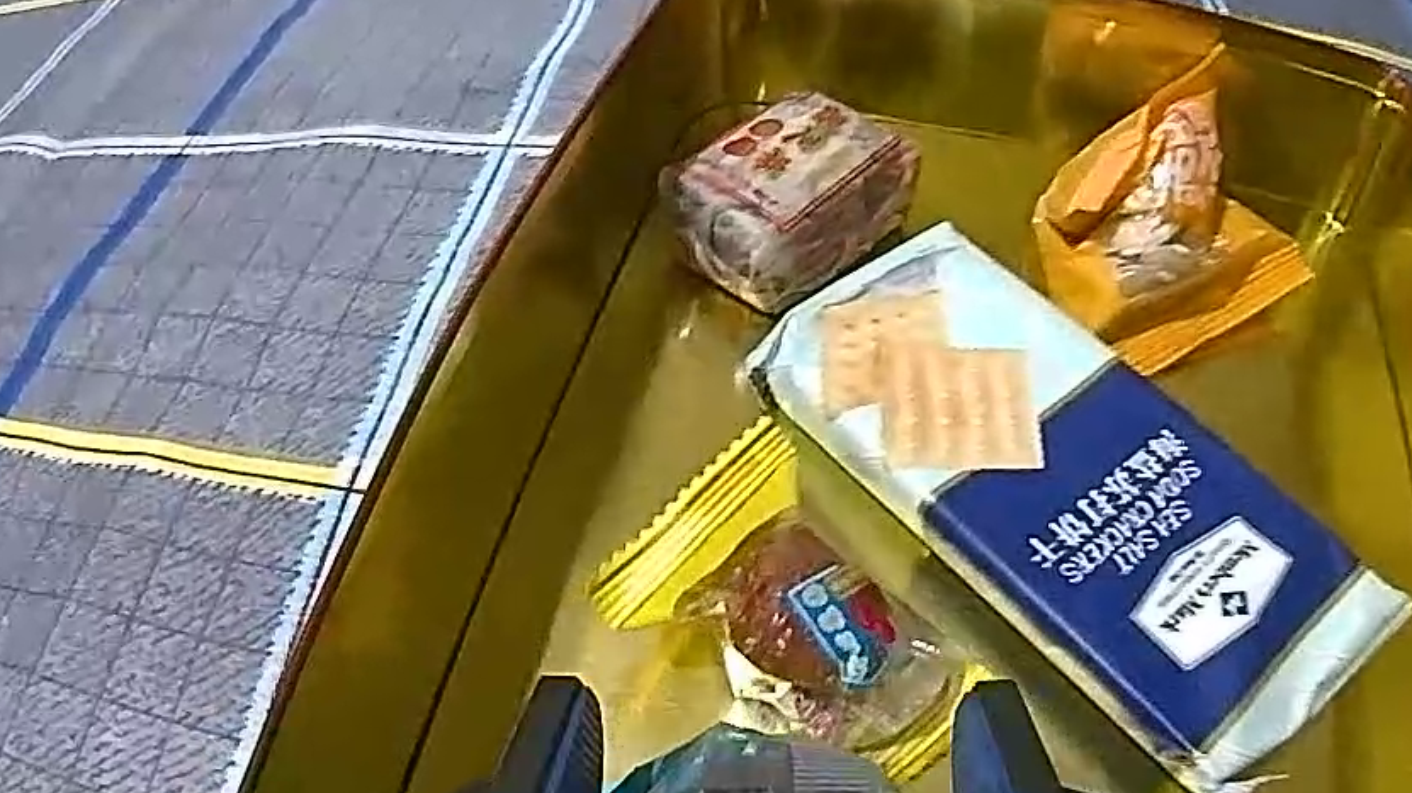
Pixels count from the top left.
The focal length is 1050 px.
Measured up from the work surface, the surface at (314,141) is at 0 cm.
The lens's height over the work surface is 16 cm.
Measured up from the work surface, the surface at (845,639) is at 2 cm.
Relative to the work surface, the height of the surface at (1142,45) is 4 cm.
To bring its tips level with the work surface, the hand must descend 3 cm.
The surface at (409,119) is 0 cm above the work surface.
